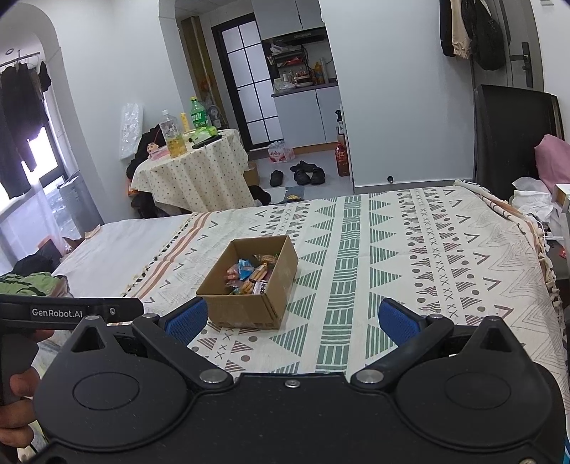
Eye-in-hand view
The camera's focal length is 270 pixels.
Question: How far away does point (100, 119) sit from the point where this was shot in centimeters? Answer in JSON.
Answer: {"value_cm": 139.5}

Question: Can you see whether point (225, 151) or the small open cardboard box at (246, 307) is farther from the camera? Answer in JSON.
Answer: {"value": "point (225, 151)"}

Question: Range to point (212, 29) in centimeters? Answer in JSON.
Answer: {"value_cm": 262.9}

Question: How far off is point (234, 101) from whoever took this picture in centimeters? Answer in JSON.
Answer: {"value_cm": 321.0}

